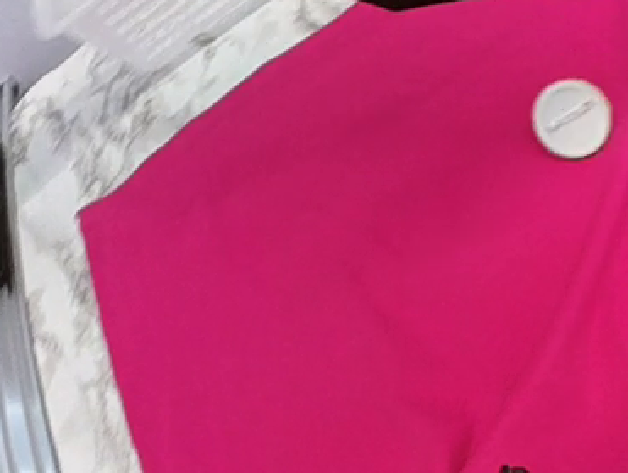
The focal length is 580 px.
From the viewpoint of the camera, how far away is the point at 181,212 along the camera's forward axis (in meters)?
0.389

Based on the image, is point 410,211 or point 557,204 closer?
point 557,204

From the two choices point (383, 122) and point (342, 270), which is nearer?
point (342, 270)

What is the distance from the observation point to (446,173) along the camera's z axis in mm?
313

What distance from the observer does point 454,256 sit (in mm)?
289

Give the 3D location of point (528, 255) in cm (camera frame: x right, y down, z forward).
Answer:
(10.4, 1.0, 27.1)

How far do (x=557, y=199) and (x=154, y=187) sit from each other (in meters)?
0.275

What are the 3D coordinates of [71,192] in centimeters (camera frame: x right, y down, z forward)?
(-20.4, -3.5, 46.3)

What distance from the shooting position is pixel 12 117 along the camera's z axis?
58.2cm

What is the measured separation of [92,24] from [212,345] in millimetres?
269

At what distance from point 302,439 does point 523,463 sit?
109mm

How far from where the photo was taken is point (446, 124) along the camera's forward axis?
12.93 inches

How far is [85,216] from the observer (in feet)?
1.427

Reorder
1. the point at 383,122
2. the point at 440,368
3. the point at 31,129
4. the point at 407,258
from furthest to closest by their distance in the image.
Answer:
the point at 31,129 > the point at 383,122 > the point at 407,258 > the point at 440,368

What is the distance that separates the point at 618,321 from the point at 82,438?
31.9cm

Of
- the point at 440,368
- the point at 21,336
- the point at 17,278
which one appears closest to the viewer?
the point at 440,368

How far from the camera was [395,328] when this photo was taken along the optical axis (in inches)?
11.22

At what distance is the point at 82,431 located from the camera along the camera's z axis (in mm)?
345

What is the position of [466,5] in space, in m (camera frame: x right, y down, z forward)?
(0.102, -0.156, 0.364)

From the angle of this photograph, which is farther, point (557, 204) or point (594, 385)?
point (557, 204)

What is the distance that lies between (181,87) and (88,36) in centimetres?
8.8

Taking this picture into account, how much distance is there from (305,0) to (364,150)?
17.4cm

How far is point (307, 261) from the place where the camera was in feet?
1.073
